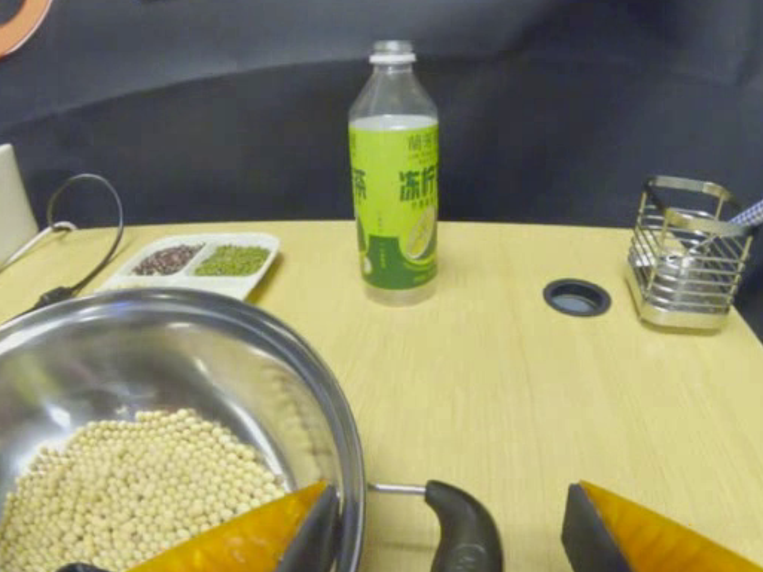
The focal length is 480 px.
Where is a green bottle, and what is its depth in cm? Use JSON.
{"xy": [394, 112], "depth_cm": 28.7}
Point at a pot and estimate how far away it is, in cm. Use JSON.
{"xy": [116, 354], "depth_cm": 23.0}
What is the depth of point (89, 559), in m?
0.14
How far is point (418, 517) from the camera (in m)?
0.21
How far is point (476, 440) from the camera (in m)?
0.25
